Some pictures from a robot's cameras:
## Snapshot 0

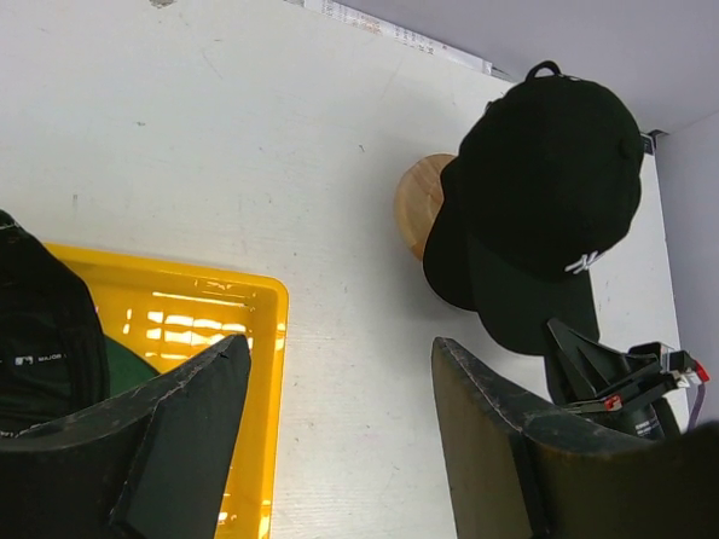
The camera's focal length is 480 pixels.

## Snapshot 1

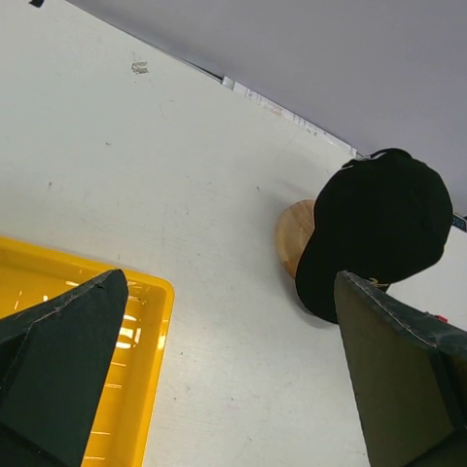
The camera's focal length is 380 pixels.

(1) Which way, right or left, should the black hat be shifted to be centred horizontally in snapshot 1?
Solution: Left
